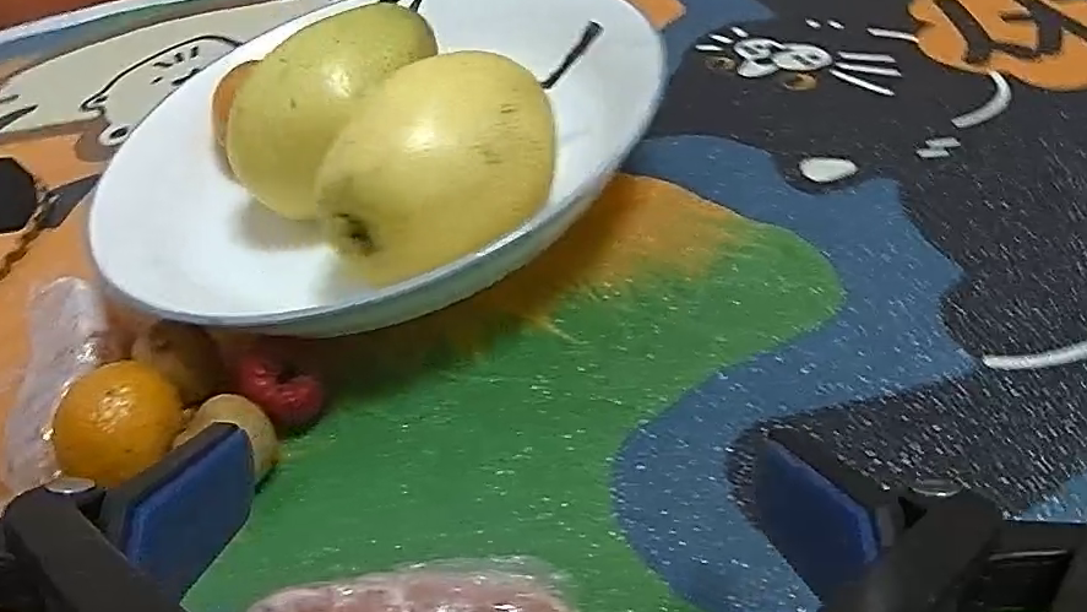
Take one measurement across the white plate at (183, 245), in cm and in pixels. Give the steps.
Actual size: about 19.4 cm
Edge pixels: (95, 264), (663, 54)
Size in pixels = sqrt((663 - 95)^2 + (264 - 54)^2) = 606 px
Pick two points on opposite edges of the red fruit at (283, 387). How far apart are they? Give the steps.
Actual size: about 2.7 cm
Edge pixels: (243, 353), (318, 417)
Size in pixels = sqrt((318 - 243)^2 + (417 - 353)^2) = 99 px
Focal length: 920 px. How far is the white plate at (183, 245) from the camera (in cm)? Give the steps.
Depth = focal length * actual size / size in pixels = 920 * 19.4 / 606 = 29.5 cm
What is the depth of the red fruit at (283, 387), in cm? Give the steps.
Depth = focal length * actual size / size in pixels = 920 * 2.7 / 99 = 25.1 cm
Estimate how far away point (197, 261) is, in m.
0.30
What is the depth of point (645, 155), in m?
0.31
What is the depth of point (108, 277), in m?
0.26
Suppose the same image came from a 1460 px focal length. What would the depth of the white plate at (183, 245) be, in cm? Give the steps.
Depth = focal length * actual size / size in pixels = 1460 * 19.4 / 606 = 46.7 cm
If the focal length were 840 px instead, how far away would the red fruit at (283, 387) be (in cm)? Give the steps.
Depth = focal length * actual size / size in pixels = 840 * 2.7 / 99 = 22.9 cm
